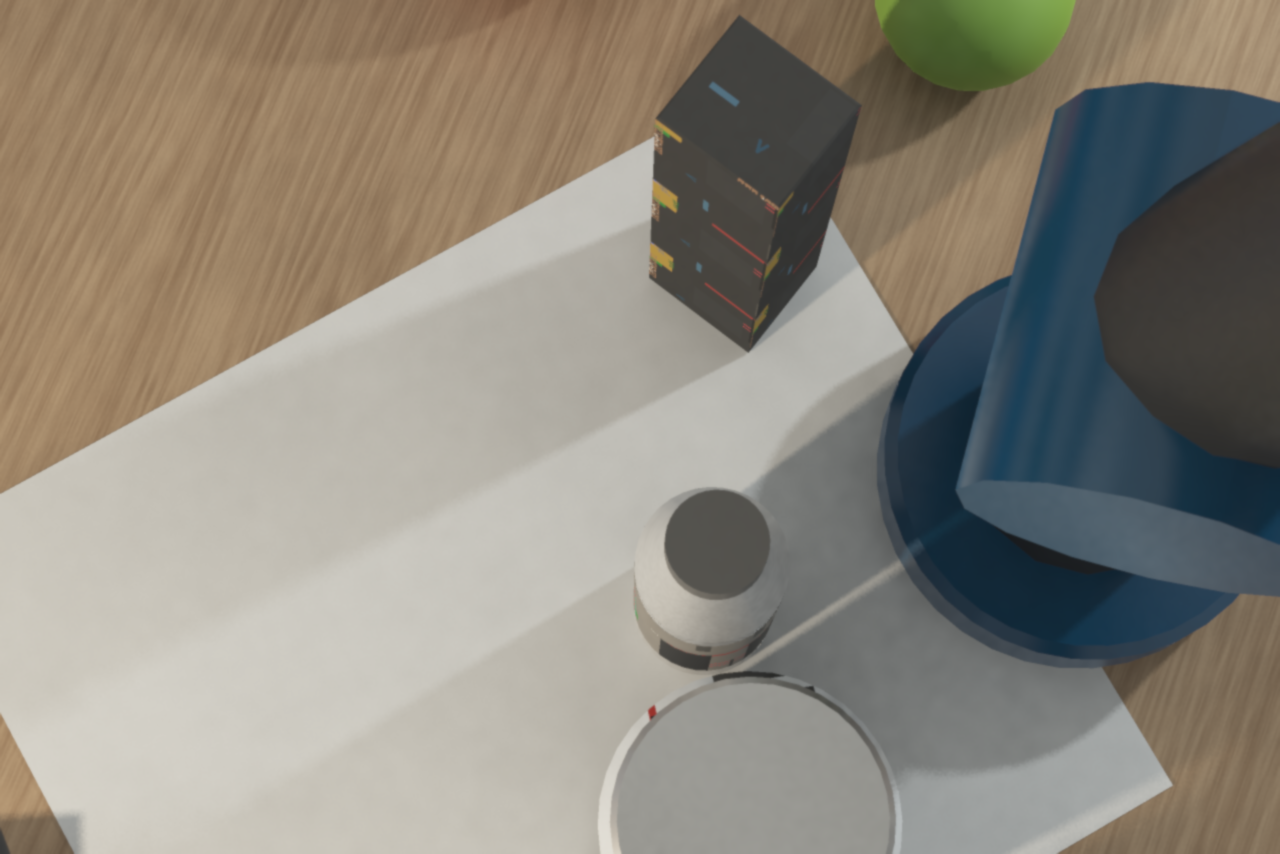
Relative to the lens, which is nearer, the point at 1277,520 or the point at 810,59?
the point at 1277,520

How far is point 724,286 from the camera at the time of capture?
0.874 meters

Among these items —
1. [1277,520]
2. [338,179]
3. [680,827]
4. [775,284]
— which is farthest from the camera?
[338,179]

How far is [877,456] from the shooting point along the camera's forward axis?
3.025 feet

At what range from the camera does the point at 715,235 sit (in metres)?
0.826

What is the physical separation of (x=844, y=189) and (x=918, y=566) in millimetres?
141

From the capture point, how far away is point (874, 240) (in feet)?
3.093

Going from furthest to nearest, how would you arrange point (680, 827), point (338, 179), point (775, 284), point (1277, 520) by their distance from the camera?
point (338, 179) → point (775, 284) → point (680, 827) → point (1277, 520)

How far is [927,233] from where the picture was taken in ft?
3.095

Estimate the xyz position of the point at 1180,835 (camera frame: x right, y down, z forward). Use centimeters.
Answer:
(17.8, 13.5, 90.5)

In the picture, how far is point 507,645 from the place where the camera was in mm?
915

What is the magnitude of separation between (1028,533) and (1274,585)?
0.223 feet

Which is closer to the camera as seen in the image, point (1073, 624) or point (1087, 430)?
point (1087, 430)

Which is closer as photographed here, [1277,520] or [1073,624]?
[1277,520]

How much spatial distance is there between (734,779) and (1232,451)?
19.1 centimetres

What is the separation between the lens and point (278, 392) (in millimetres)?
931

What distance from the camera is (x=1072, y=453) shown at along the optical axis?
68.5cm

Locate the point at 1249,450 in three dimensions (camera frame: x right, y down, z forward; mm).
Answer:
(147, 6, 664)

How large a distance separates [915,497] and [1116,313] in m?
0.218

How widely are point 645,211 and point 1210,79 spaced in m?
0.202

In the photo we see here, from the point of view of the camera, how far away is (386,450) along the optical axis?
0.927 m

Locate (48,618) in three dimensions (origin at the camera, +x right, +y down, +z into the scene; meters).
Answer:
(-0.197, 0.064, 0.915)

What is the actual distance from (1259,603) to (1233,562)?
0.691 ft
